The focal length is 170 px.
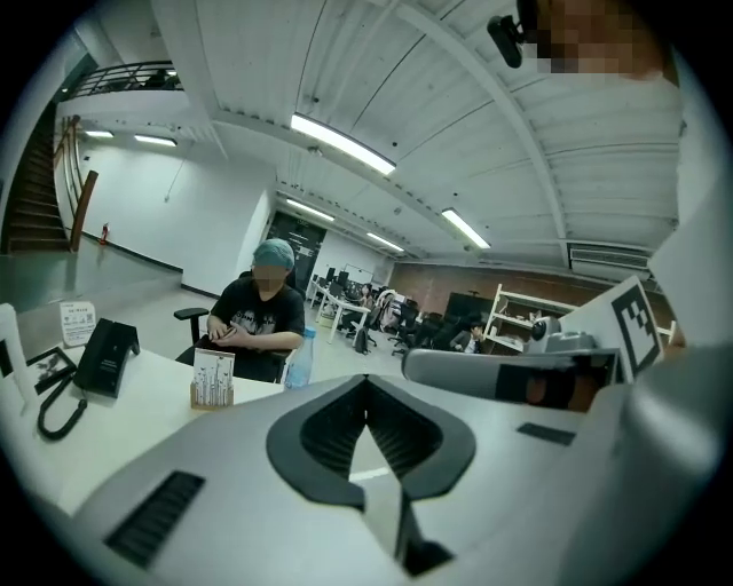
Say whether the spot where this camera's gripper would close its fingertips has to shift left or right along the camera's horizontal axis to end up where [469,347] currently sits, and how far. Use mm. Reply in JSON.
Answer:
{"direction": "right", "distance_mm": 1665}

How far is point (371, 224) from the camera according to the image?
15.018 ft

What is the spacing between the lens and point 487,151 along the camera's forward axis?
1.292 m

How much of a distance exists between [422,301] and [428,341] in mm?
2098

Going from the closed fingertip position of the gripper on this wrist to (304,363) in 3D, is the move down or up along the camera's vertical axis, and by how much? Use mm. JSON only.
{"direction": "down", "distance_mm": 132}

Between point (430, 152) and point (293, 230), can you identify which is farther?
point (293, 230)

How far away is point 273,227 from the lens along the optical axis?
14.464 ft

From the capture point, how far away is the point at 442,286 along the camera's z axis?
4.695m

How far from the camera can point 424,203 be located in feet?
9.207

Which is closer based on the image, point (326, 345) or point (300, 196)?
point (326, 345)

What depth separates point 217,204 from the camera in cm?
249.8

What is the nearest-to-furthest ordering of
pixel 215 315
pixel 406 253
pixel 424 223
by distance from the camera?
1. pixel 215 315
2. pixel 424 223
3. pixel 406 253

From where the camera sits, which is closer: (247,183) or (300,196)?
(247,183)

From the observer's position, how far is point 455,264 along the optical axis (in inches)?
174.27

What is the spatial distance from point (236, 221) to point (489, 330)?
17.550 feet

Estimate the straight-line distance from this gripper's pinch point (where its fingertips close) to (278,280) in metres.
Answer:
0.847

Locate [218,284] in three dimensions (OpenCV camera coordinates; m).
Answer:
(-2.899, -0.184, 2.809)

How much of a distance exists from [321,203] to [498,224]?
3903 millimetres

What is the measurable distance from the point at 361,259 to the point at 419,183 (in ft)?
9.514

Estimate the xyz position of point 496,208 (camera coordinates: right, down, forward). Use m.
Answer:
(1.997, -1.296, 2.111)

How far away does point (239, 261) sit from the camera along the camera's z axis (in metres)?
3.091

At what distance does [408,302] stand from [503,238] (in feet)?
8.415

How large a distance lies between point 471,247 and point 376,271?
2.777 metres

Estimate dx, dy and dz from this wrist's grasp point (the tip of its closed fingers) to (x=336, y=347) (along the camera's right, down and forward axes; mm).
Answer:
(-520, 890, 2823)

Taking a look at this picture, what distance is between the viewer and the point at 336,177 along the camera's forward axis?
9.345ft

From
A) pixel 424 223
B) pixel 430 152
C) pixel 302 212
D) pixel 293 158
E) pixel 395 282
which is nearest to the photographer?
pixel 430 152

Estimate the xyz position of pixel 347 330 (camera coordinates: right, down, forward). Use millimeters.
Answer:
(-409, 843, 3915)
